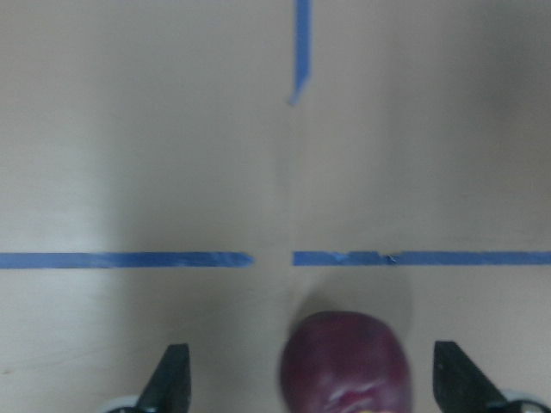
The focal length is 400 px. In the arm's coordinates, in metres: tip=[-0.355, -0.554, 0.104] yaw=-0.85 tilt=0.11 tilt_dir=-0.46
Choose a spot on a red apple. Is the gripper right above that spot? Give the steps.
Red apple: pixel (343, 360)
Where the gripper would land: (281, 283)
Gap right in the picture ≈ 0.025 m
Gap up in the picture ≈ -0.026 m
Picture right, in the arm's axes = (cos(yaw), sin(yaw)) = (cos(-0.85), sin(-0.85)) = (0.660, -0.751)
Picture up, in the arm's axes = (-sin(yaw), cos(yaw)) = (0.751, 0.660)
Move = gap right * picture right + gap up * picture up = 0.025 * (0.660, -0.751) + (-0.026) * (0.751, 0.660) = (-0.003, -0.036) m
Goal = tip + move = (-0.355, -0.554) + (-0.003, -0.036) = (-0.358, -0.590) m
Distance to move = sqrt((-0.003)^2 + (-0.036)^2) = 0.036 m
Lined up (within 0.02 m)? 0.036 >= 0.02, so no
